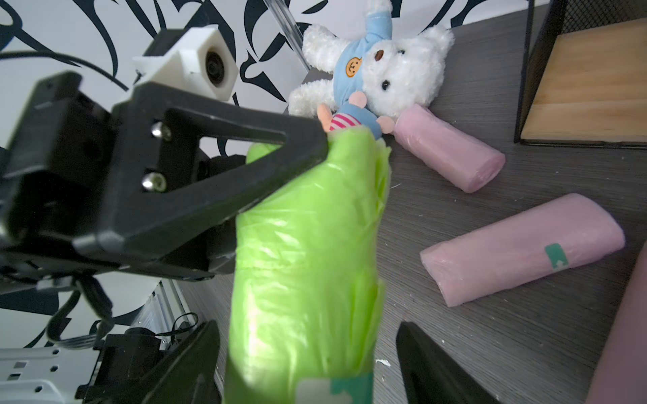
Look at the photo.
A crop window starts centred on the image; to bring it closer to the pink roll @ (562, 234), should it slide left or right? right
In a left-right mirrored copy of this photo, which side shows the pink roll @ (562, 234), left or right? left
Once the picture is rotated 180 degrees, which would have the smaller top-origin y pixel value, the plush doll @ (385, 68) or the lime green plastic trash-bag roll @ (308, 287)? the lime green plastic trash-bag roll
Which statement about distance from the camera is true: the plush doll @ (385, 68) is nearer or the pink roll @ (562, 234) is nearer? the pink roll is nearer
